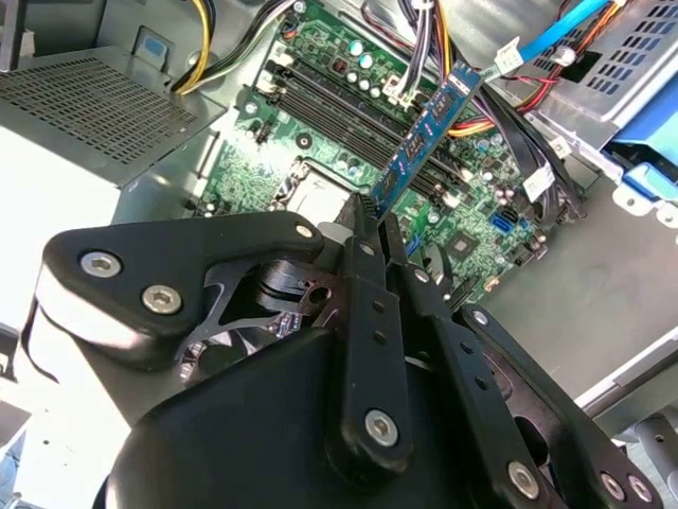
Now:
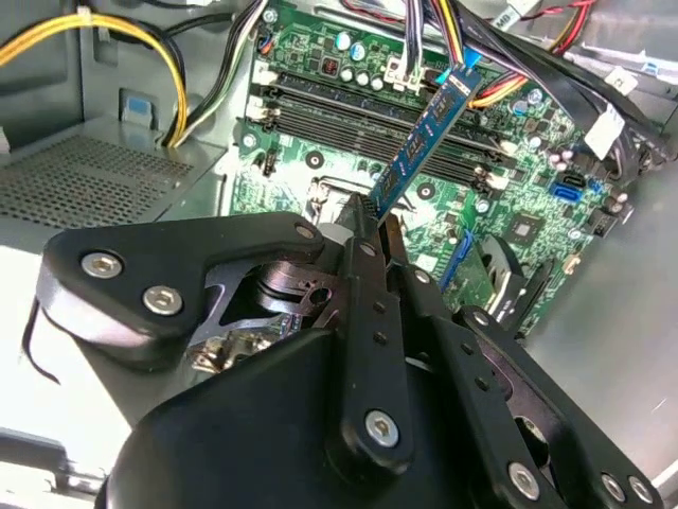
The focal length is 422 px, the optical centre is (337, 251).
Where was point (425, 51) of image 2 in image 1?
[422, 78]
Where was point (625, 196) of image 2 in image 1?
[544, 238]
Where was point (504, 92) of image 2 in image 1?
[474, 130]
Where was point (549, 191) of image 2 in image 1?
[488, 219]
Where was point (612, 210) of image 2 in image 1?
[532, 247]
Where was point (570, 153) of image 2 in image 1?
[512, 192]
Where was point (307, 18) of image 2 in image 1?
[331, 19]
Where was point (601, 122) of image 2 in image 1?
[538, 174]
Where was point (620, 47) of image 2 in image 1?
[562, 122]
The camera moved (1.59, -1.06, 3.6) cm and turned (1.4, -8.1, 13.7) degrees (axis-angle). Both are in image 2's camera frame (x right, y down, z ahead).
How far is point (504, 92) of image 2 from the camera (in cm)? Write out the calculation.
Same point in image 1: (474, 130)
Lens distortion: small
Corrected for the turn = (474, 130) rotated by (-1.4, 8.1, -13.7) degrees = (508, 97)
Shift in y = 97 − 92 = 5 px, too small to triangulate
Estimated depth ≈ 20.4 cm
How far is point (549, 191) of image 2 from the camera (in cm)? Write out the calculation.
Same point in image 1: (488, 219)
Lens distortion: small
Corrected for the turn = (488, 219) rotated by (-1.4, 8.1, -13.7) degrees = (547, 183)
Shift in y = 183 − 191 = -8 px, too small to triangulate
Estimated depth ≈ 26.5 cm
